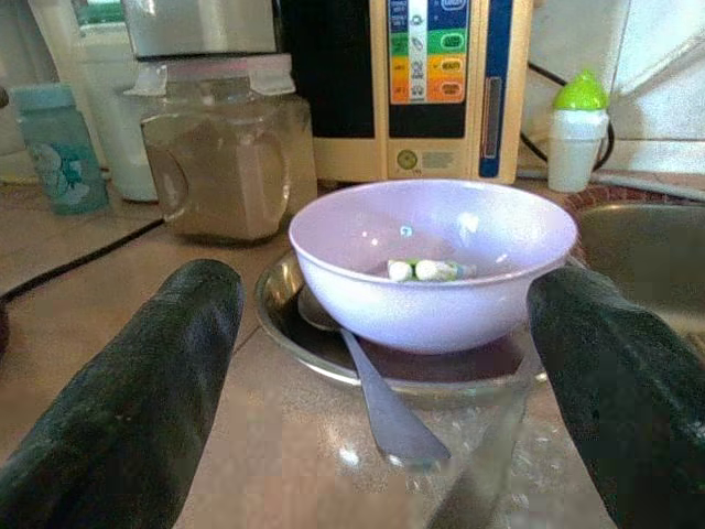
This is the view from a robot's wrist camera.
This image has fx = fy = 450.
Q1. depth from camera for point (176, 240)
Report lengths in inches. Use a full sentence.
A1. The camera depth at point (176, 240) is 15.2 inches.

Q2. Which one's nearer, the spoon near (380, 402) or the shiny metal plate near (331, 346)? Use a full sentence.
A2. Between the shiny metal plate near (331, 346) and the spoon near (380, 402), the nearer to the camera turns out to be the spoon.

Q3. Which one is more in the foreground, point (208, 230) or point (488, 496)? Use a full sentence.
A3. Between point (488, 496) and point (208, 230), the nearer to the camera turns out to be point (488, 496).

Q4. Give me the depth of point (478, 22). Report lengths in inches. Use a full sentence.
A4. The distance from the camera to point (478, 22) comes out to 14.1 inches.

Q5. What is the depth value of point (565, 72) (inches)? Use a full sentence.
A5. Measured from the camera, point (565, 72) is 19.3 inches away.

